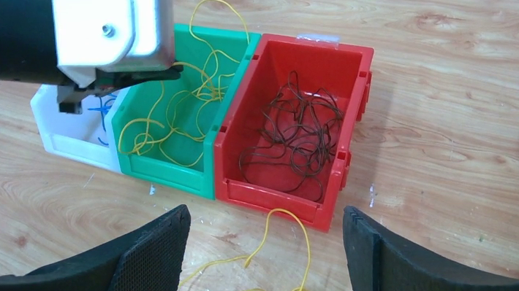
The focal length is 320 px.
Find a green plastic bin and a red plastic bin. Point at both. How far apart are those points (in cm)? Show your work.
Green plastic bin: pixel (149, 167), depth ≈ 33.9 cm
Red plastic bin: pixel (332, 67), depth ≈ 33.5 cm
Difference across the image ≈ 22.5 cm
Depth difference = 33.9 - 33.5 = 0.4 cm
Total distance = √(difference across the image² + depth difference²) = √(22.5² + 0.4²) = 22.5 cm
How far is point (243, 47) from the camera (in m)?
0.35
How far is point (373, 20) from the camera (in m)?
0.42
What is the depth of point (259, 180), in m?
0.35
